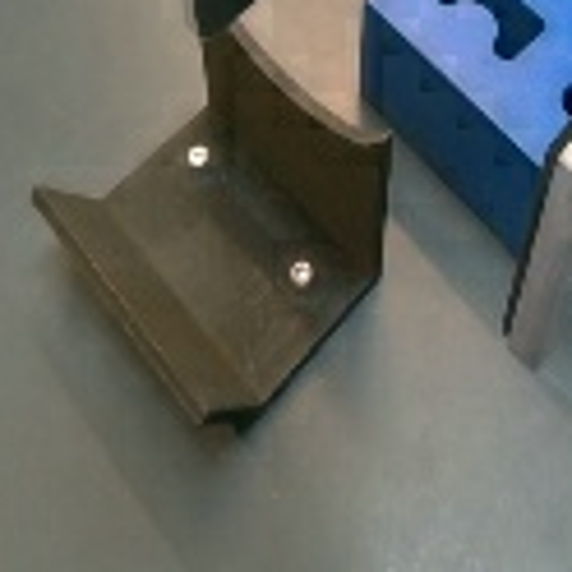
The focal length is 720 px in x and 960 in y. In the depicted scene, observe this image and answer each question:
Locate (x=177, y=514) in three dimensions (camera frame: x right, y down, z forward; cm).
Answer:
(-4.4, 7.0, 29.9)

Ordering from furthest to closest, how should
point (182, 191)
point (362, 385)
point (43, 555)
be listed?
1. point (182, 191)
2. point (362, 385)
3. point (43, 555)

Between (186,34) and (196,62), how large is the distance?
0.060ft

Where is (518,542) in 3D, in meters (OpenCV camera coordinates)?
(0.094, 0.078, 0.285)

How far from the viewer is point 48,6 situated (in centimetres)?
43.5

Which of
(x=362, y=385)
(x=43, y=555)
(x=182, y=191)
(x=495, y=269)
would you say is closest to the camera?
(x=43, y=555)

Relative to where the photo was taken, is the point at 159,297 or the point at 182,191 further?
the point at 182,191

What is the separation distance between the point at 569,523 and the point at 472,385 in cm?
5.9

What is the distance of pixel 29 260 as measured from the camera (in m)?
0.36

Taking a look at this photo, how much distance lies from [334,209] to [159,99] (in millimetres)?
123

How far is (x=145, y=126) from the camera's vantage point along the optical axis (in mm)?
390

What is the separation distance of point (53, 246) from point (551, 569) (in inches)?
9.99

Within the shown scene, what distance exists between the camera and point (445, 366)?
320 millimetres

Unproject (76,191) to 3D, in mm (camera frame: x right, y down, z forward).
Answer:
(-106, -36, 374)

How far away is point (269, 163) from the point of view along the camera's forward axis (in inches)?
14.12

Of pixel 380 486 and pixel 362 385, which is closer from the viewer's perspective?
pixel 380 486

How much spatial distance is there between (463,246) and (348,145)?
0.274ft

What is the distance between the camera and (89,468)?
12.20 inches

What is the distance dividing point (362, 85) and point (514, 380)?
0.15 m

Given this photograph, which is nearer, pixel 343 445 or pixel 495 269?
pixel 343 445

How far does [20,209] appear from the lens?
371 millimetres

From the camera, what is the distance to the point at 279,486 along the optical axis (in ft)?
0.99

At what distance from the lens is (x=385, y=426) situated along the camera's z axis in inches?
12.22
